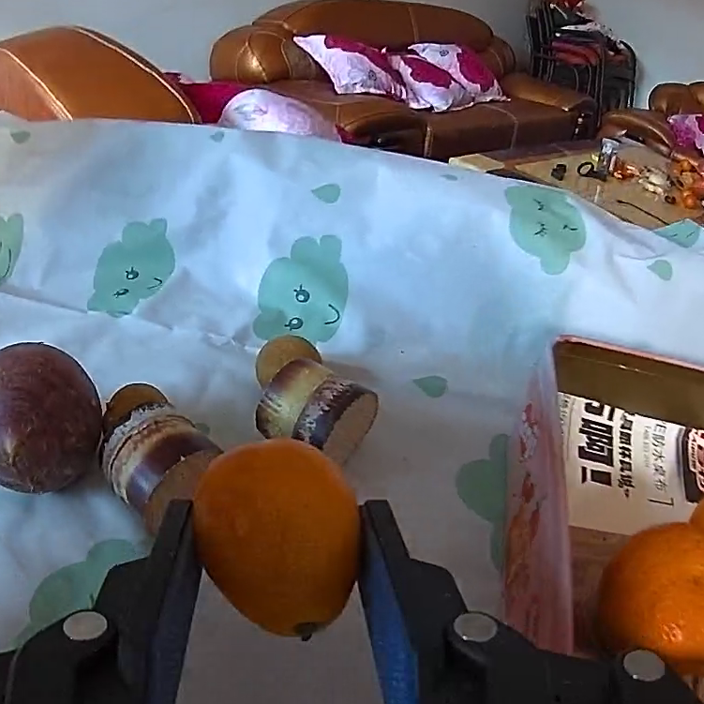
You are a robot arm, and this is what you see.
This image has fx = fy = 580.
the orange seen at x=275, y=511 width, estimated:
3.0 cm
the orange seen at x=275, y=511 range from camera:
10.1 cm
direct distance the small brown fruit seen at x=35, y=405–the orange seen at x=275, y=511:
10.1 cm
